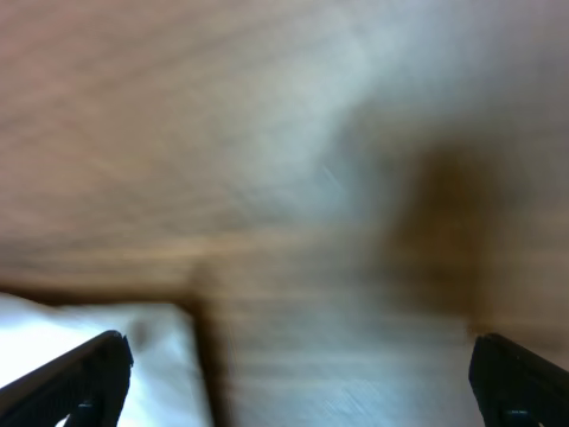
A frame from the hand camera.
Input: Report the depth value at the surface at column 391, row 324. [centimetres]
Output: 10.8cm
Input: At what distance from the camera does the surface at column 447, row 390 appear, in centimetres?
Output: 10.8cm
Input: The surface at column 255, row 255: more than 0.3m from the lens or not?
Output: no
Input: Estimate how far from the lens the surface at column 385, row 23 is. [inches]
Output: 3.7in
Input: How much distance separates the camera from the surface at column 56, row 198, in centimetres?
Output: 13.0cm
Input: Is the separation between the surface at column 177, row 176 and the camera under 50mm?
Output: no
